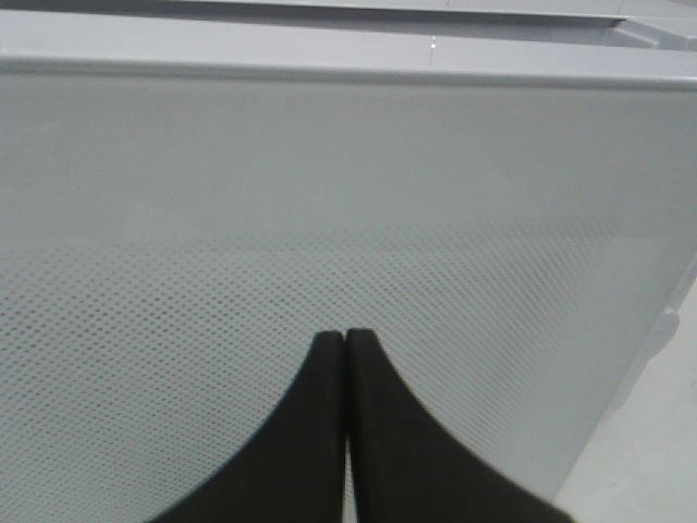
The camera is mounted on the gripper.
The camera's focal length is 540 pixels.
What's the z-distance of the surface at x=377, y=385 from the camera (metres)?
0.092 metres
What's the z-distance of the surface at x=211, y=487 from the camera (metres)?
0.066 metres
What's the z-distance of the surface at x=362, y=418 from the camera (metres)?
0.083 metres
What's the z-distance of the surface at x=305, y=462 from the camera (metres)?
0.071 metres
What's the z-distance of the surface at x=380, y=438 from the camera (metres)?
0.077 metres
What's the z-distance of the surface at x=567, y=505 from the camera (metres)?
0.320 metres
